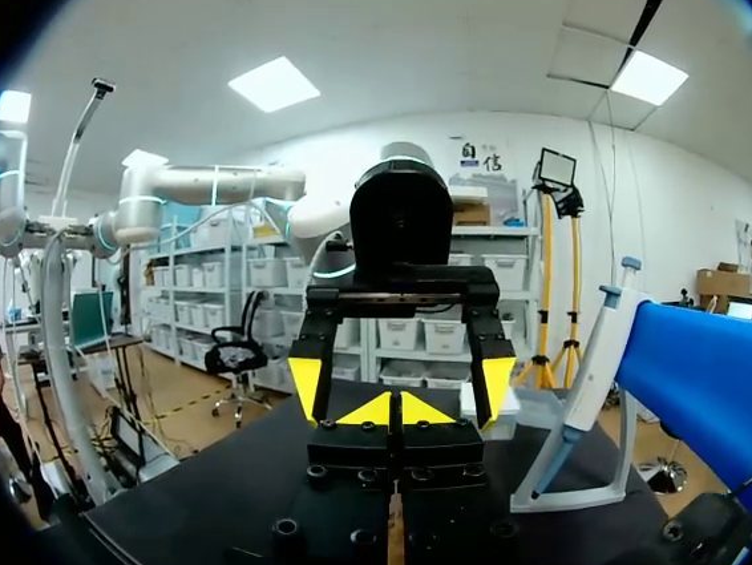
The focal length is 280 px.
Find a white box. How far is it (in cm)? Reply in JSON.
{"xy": [508, 267], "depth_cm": 169.4}
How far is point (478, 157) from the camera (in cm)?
219.5
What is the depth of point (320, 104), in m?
2.098
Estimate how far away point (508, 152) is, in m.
2.129
